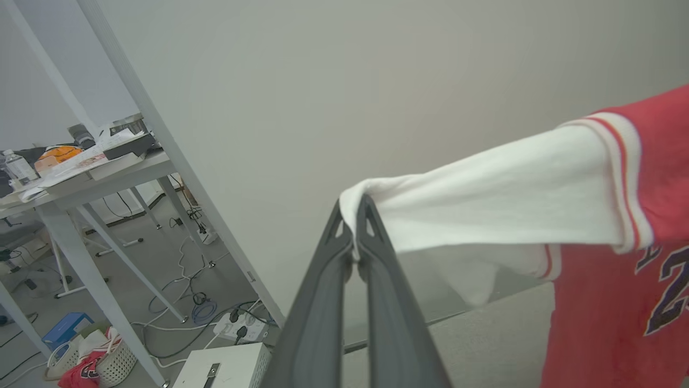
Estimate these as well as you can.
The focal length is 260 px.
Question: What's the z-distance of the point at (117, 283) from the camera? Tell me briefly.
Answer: Seen from the camera, the point at (117, 283) lies at a depth of 1611 millimeters.

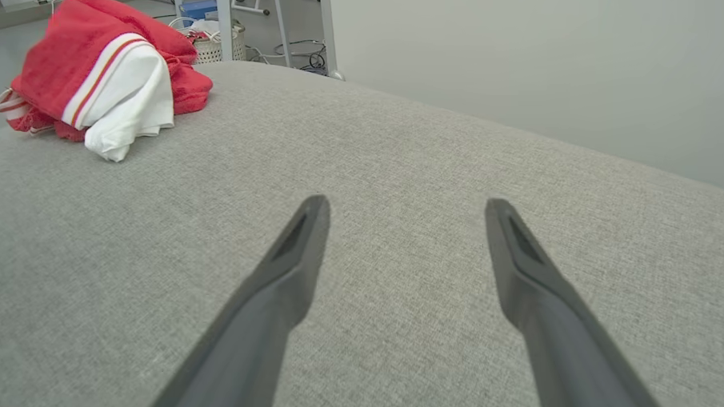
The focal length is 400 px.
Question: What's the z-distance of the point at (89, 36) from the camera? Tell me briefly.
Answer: Seen from the camera, the point at (89, 36) lies at a depth of 329 millimeters.

